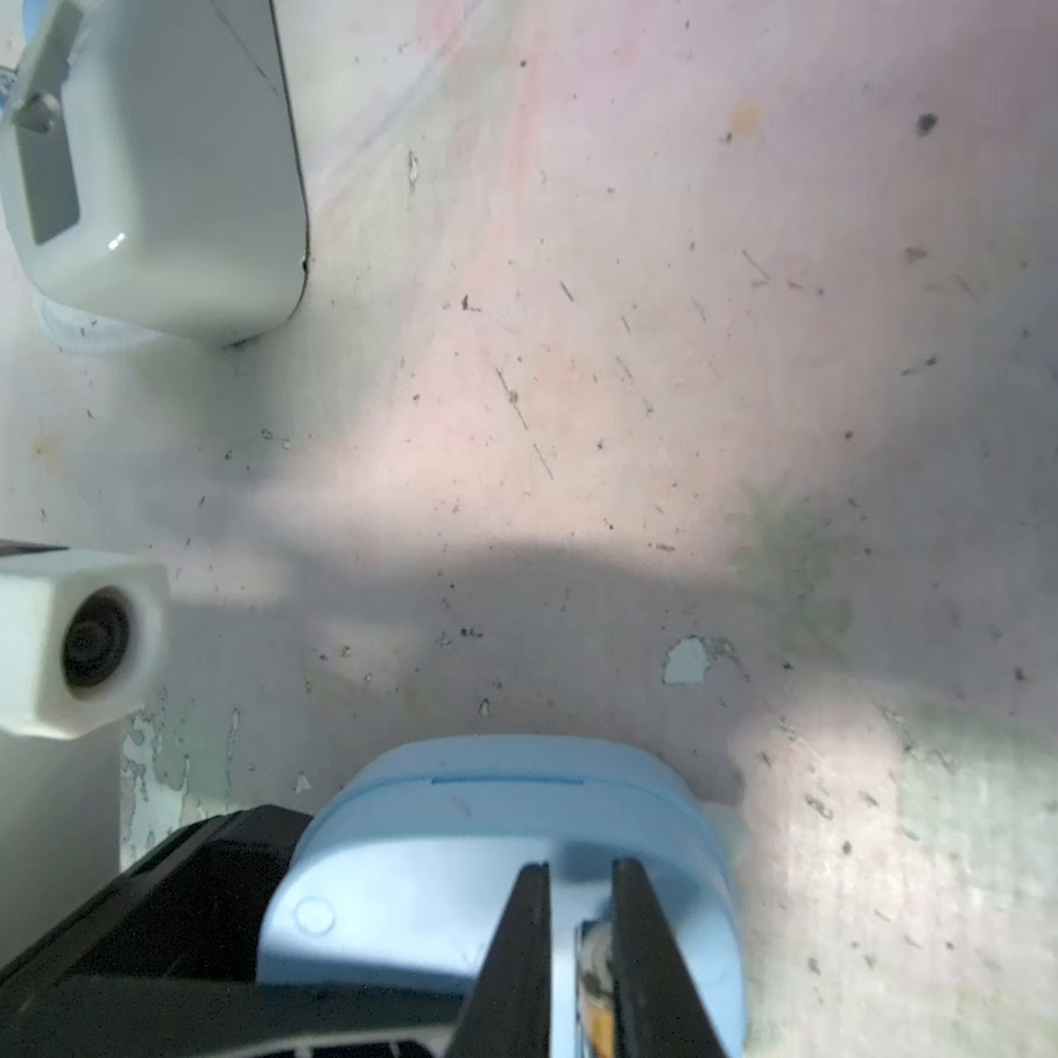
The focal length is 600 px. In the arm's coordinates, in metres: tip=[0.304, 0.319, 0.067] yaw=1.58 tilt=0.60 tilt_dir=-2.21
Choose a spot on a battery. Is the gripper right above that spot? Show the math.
Battery: at (595, 994)
Going straight down, the gripper lands at: (578, 877)
Gap right in the image ≈ 0.007 m
Gap up in the image ≈ -0.011 m
Image right, in the arm's axes = (cos(yaw), sin(yaw)) = (cos(1.58), sin(1.58)) = (-0.009, 1.000)
Image up, in the arm's axes = (-sin(yaw), cos(yaw)) = (-1.000, -0.009)
Move = gap right × image right + gap up × image up = 0.007 × (-0.009, 1.000) + (-0.011) × (-1.000, -0.009) = (0.011, 0.007) m
New position = tip + move = (0.304, 0.319) + (0.011, 0.007) = (0.315, 0.326) m
Length of the move = √(0.011² + 0.007²) = 0.013 m
Lined up (within 0.02 m)? 0.013 < 0.02, so yes
